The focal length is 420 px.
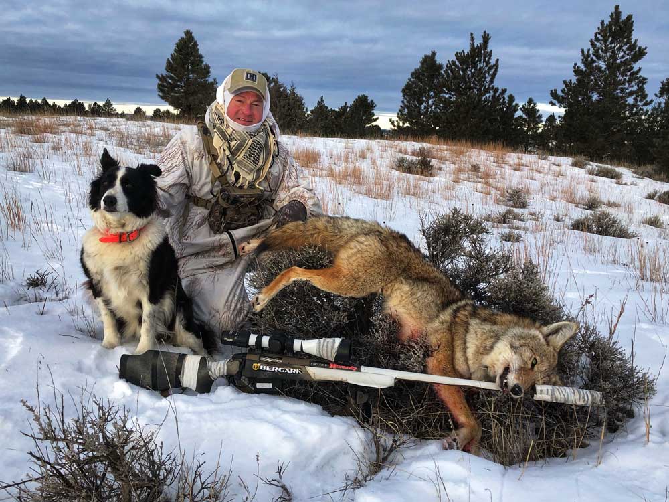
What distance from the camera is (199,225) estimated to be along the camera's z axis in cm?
450

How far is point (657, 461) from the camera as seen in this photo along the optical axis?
2287mm

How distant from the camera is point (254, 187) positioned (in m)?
4.43

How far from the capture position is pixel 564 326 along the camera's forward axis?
271 centimetres

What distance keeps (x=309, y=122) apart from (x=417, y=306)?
944 inches

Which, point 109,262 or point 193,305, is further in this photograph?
point 193,305

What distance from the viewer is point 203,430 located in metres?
2.42

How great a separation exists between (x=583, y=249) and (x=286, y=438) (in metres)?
6.30

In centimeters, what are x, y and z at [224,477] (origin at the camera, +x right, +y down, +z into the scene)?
(-52, 106, 196)

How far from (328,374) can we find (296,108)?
22194 millimetres

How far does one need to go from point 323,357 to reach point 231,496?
0.96m

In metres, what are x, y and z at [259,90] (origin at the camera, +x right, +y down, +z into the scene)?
(-0.77, -1.64, 4.25)

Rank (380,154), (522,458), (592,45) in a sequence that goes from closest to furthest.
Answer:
(522,458)
(380,154)
(592,45)

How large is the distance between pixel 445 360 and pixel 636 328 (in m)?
2.27

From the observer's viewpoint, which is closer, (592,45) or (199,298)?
(199,298)

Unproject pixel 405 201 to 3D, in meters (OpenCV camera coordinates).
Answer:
(1.54, -1.07, 9.12)

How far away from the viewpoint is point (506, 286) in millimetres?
3684

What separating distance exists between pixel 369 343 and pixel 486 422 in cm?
100

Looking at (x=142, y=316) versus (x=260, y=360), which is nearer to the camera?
(x=260, y=360)

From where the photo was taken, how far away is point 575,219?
9.16 meters

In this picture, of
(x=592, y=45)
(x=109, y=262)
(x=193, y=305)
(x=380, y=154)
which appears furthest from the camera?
(x=592, y=45)

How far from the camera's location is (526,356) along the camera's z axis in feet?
8.76

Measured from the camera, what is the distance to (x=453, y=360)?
2984mm
